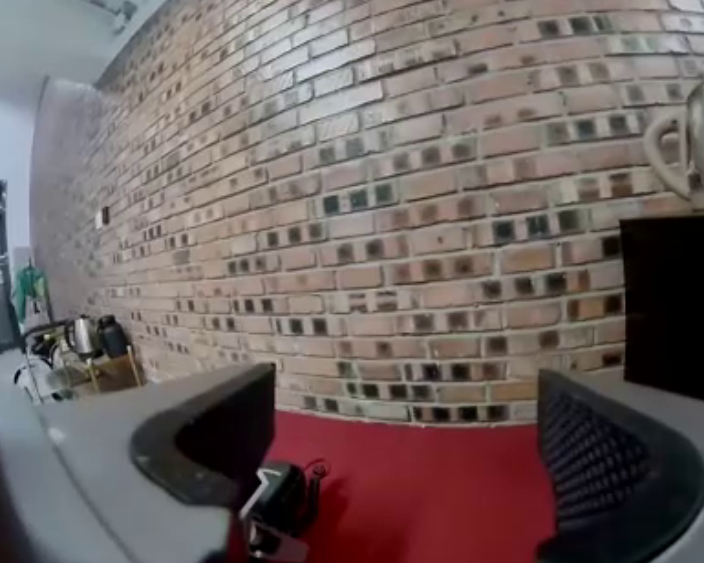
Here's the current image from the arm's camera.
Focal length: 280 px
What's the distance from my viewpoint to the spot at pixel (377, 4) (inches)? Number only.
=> 18.9
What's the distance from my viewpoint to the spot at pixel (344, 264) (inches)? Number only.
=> 25.7
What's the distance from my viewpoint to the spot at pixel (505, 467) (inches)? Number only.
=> 12.4
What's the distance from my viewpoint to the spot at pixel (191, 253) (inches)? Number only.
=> 36.6
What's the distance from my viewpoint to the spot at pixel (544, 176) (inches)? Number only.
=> 16.6
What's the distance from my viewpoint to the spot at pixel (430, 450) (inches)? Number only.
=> 15.5
